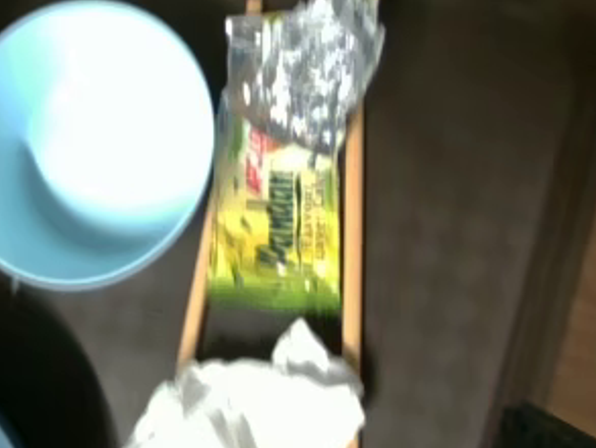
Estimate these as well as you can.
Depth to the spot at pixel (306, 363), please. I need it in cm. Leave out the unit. 27.1
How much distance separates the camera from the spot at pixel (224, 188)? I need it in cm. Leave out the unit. 28.8
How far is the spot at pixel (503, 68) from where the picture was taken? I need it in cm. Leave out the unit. 30.0
